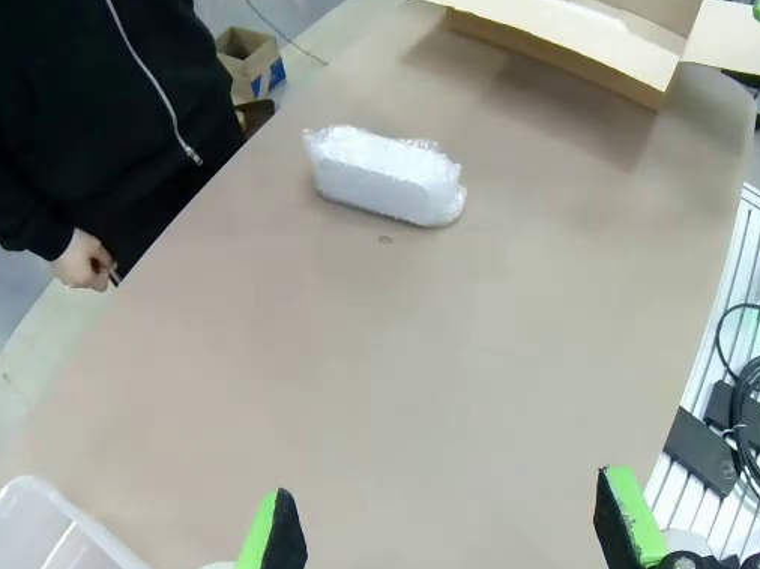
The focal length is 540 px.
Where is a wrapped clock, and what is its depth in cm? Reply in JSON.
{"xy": [386, 176], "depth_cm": 52.8}
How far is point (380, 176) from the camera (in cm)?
53.2
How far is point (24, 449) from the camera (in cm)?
48.2
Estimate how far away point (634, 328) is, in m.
0.544
